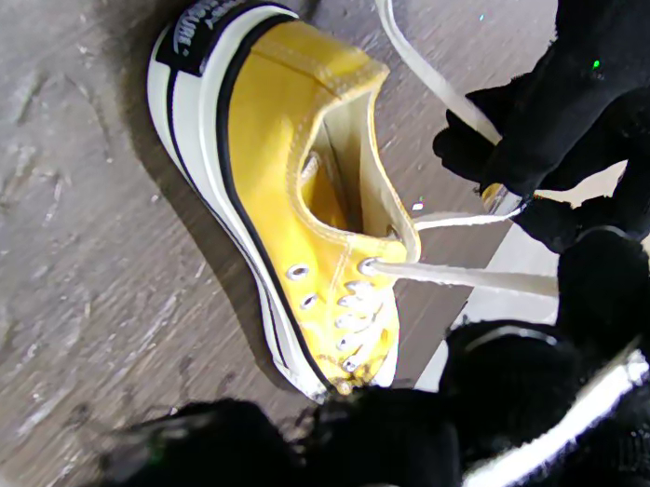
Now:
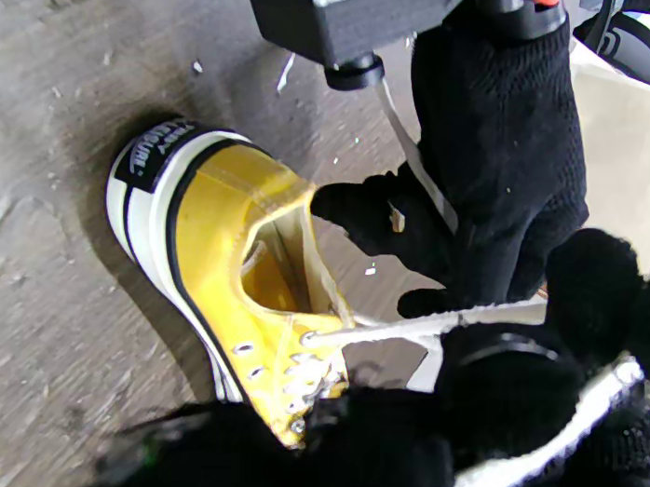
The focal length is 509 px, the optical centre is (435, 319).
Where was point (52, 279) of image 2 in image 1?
[90, 180]
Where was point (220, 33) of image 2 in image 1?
out of view
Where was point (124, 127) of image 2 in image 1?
out of view
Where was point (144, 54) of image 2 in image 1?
out of view
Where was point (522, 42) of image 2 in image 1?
out of view
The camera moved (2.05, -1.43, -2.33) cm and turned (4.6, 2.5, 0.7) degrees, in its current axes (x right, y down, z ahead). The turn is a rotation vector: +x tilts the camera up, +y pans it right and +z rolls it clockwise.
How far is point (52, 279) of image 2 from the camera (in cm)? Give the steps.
Match in image 1: (90, 180)
Lens distortion: small
Without the rotation = (90, 180) rotated by (-4.6, -2.5, -0.7) degrees = (62, 224)
Parallax in y = 224 - 279 = -55 px
Pixels from centre = 224 - 319 = -95 px
Depth = (focal length × move down - pixels from centre × move ahead) / parallax = (509 × (-1.43) - (-95) × (-2.33)) / (-55) = (-727.87 - 221.35) / (-55) = -949.22 / (-55) = 17.3 cm
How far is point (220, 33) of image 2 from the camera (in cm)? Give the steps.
Match in image 1: out of view, so can't triangulate
Estimated depth ≈ 20.8 cm
